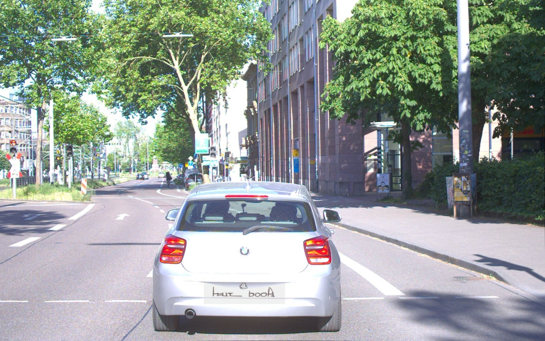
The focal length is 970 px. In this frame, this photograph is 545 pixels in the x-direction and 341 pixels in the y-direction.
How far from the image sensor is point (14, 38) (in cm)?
5473

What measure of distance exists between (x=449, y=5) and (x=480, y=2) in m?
2.27

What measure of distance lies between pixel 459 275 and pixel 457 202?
1671 centimetres

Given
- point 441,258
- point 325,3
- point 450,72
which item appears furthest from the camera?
point 325,3

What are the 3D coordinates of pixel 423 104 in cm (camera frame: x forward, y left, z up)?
(3062, -481, 195)

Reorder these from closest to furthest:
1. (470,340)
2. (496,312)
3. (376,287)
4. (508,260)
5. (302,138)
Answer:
(470,340) < (496,312) < (376,287) < (508,260) < (302,138)

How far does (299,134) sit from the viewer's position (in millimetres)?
74915

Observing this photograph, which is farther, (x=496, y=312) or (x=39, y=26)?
(x=39, y=26)

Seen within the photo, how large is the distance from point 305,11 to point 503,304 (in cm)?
6103

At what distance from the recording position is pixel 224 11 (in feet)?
241

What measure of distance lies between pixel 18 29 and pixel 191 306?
152ft

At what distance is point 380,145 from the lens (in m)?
59.4

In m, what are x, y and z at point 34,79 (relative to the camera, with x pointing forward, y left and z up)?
(54.56, 13.27, 4.84)

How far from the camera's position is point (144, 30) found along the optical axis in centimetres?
7236

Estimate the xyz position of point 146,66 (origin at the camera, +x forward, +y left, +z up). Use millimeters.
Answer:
(74794, 9524, 7635)

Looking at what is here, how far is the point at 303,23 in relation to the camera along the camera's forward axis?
71.3 meters

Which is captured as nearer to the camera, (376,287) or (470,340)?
(470,340)

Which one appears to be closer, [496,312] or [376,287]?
[496,312]

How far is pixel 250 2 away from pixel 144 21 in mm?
9021

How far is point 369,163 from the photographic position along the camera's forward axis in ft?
171

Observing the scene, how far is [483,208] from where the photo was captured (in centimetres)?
2788

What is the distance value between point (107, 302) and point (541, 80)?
66.7ft

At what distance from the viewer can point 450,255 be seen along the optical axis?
17.3 m
